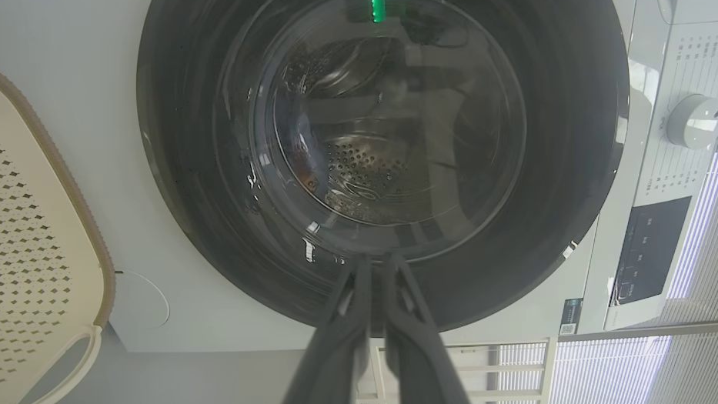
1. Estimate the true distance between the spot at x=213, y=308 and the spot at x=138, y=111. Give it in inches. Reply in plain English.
The distance from the spot at x=213, y=308 to the spot at x=138, y=111 is 11.1 in.
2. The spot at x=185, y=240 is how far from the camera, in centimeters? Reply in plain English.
Seen from the camera, the spot at x=185, y=240 lies at a depth of 49.1 cm.
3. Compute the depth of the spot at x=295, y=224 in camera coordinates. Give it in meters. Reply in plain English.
Seen from the camera, the spot at x=295, y=224 lies at a depth of 0.482 m.
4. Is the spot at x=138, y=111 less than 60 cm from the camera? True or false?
True.
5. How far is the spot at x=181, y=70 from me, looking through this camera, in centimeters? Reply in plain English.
The camera sees the spot at x=181, y=70 at a depth of 37.3 cm.
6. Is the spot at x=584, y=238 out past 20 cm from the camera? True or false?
True.
